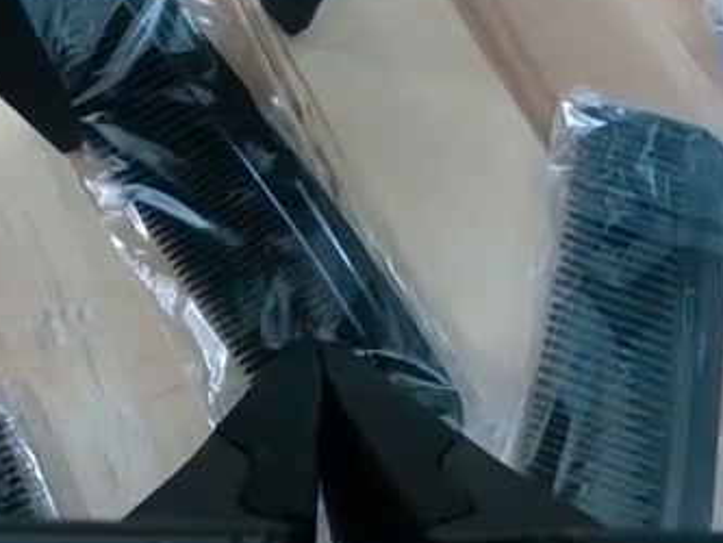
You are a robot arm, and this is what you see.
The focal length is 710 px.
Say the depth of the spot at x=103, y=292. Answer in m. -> 0.128
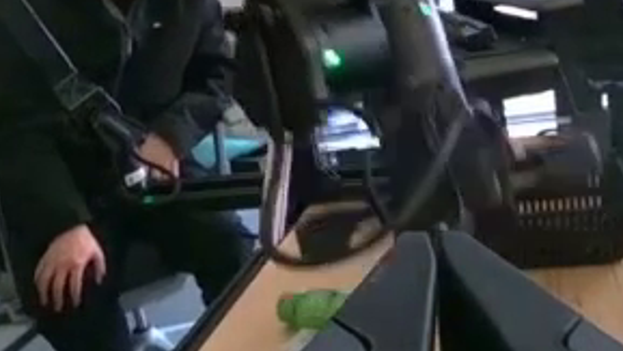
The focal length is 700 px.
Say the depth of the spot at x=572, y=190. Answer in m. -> 0.604
